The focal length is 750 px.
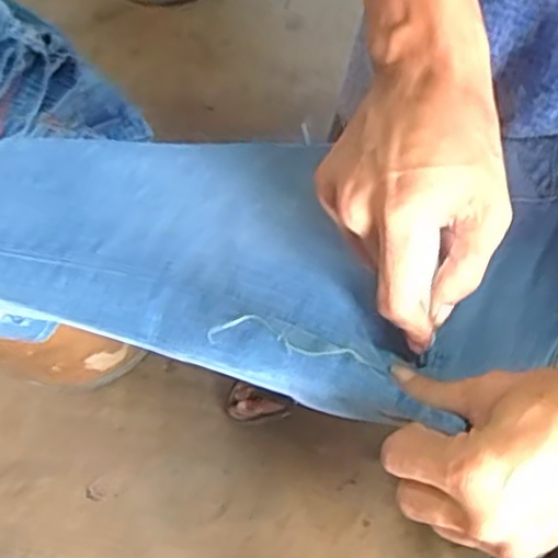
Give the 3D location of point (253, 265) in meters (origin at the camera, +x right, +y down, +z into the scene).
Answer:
(-0.012, -0.006, 0.436)

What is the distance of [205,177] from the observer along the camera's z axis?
1.589 ft

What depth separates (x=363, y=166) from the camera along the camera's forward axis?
35.1 cm

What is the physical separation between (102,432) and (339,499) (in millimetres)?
471

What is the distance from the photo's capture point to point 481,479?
0.31 metres

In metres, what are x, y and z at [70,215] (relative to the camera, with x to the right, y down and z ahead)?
(-0.125, -0.036, 0.493)

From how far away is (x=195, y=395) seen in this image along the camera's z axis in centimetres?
141.1

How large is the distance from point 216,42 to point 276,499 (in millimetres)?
1070

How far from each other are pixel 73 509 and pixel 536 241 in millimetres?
1174

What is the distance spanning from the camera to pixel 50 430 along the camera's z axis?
1.46 meters

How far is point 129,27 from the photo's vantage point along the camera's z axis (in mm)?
1884

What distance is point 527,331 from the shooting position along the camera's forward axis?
1.249ft

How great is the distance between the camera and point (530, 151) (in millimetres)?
424

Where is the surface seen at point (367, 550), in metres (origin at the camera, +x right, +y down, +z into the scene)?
(0.151, 0.460, 1.213)

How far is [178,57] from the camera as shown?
1814 mm

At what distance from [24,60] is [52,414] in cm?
77.6
